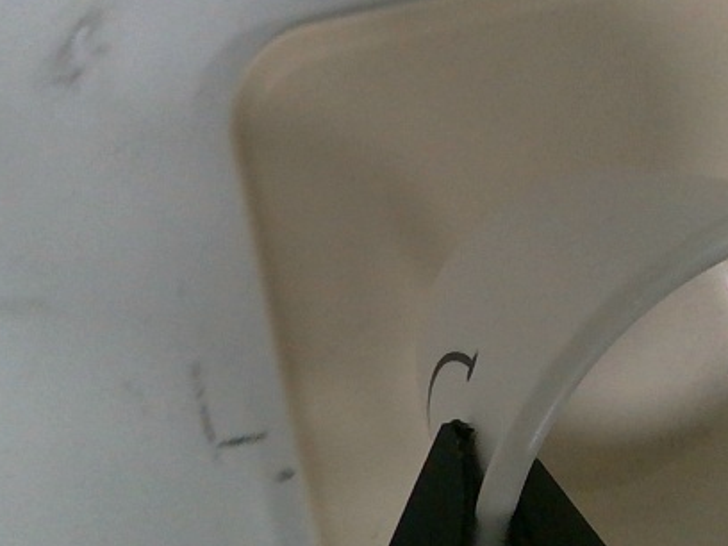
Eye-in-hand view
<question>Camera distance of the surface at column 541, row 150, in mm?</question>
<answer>240mm</answer>
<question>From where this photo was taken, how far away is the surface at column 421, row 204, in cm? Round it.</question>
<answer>24cm</answer>
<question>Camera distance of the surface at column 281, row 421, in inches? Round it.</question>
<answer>9in</answer>
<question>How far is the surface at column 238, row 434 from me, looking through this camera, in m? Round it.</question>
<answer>0.24m</answer>
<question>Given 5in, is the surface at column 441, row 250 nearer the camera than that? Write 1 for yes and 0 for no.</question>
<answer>0</answer>
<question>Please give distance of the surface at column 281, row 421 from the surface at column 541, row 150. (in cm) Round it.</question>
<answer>13cm</answer>
